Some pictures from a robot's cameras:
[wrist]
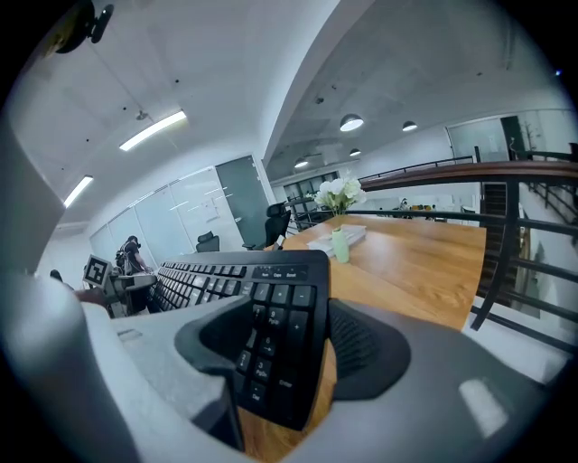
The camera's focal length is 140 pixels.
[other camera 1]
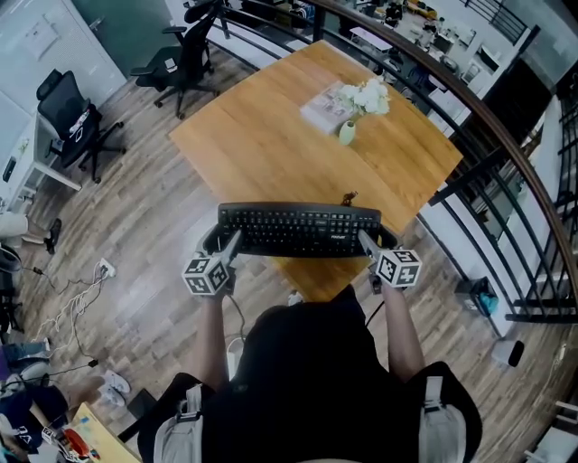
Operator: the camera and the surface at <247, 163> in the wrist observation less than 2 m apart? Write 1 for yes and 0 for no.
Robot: 0
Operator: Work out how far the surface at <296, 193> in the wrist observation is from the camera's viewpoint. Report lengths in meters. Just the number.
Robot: 6.44
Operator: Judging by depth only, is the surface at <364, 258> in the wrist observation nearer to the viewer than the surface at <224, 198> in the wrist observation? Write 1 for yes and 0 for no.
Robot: 1
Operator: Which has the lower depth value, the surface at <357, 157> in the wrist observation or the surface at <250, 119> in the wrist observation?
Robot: surface at <250, 119> in the wrist observation
